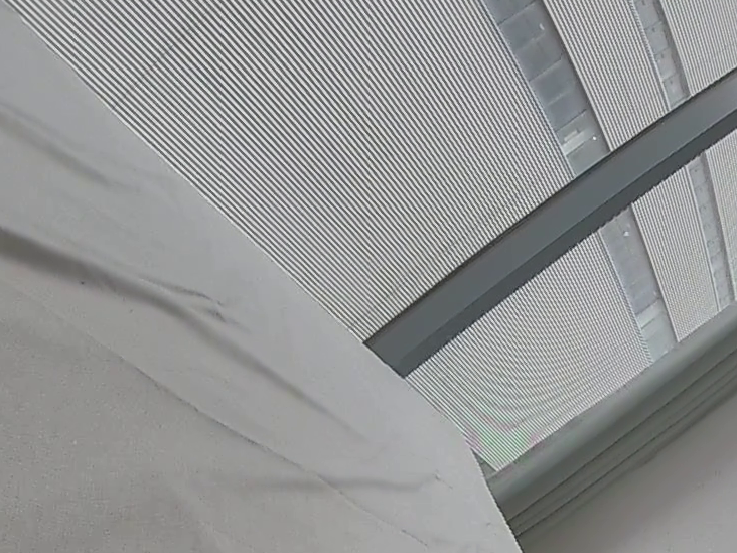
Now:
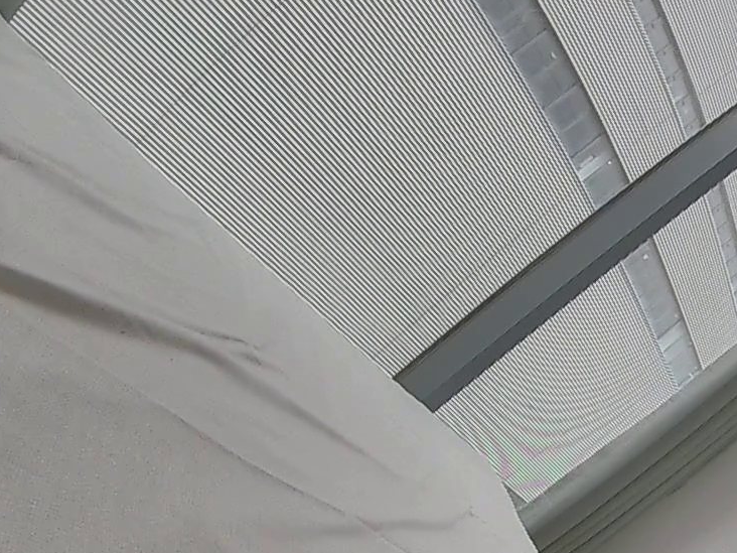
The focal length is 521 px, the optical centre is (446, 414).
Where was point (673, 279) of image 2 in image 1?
[652, 255]
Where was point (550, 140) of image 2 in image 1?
[533, 110]
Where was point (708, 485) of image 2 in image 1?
[677, 458]
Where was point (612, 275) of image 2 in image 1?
[588, 245]
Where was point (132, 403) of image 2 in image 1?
[88, 351]
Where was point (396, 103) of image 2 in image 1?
[372, 64]
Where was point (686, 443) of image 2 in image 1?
[656, 417]
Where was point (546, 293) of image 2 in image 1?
[519, 261]
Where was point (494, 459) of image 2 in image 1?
[463, 426]
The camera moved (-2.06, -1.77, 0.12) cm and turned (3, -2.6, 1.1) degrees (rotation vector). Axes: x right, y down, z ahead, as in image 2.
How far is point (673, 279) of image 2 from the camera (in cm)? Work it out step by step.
Same point in image 1: (652, 255)
Lens distortion: too large to triangulate
Depth by eye ≈ 160.7 cm
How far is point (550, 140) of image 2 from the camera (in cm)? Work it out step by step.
Same point in image 1: (533, 110)
Lens distortion: too large to triangulate
Depth by eye ≈ 127.9 cm
